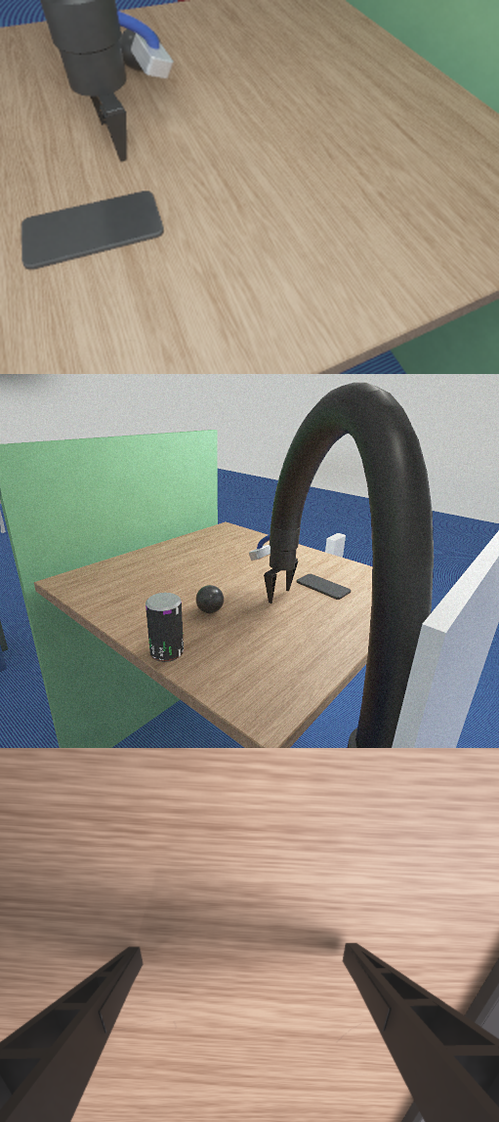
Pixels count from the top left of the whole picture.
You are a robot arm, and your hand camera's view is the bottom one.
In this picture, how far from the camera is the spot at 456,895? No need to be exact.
Around 11 cm.
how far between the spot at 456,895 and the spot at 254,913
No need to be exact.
Around 7 cm.
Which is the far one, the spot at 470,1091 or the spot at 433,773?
The spot at 433,773.
